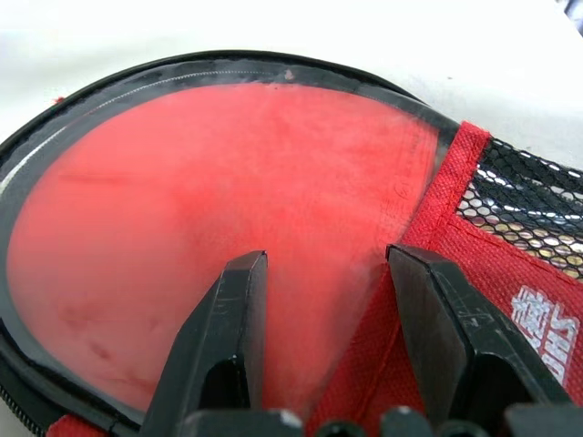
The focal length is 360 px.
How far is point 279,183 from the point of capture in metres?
0.134

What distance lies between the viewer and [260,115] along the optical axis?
15.9cm

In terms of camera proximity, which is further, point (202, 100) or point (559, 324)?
point (202, 100)

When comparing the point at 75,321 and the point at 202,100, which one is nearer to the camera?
the point at 75,321

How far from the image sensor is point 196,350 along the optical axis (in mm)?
63

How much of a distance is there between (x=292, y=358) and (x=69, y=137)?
0.437 ft

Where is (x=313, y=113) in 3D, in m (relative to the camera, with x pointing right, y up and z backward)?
(0.010, 0.048, -0.160)

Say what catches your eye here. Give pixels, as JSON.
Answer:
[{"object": "see-through panel", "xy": [228, 191]}]

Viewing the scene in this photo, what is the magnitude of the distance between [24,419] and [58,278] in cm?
4.2

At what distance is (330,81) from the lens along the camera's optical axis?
17.3 centimetres

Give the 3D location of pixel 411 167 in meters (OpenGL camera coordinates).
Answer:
(0.046, 0.020, -0.137)

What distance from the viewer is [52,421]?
79 mm

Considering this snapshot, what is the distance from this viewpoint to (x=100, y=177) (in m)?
0.138

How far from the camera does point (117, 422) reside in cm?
7.8

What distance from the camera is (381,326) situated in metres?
0.099

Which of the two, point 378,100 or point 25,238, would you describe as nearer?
point 25,238

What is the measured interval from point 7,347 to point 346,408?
0.287 ft

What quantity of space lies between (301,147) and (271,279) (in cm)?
6.1
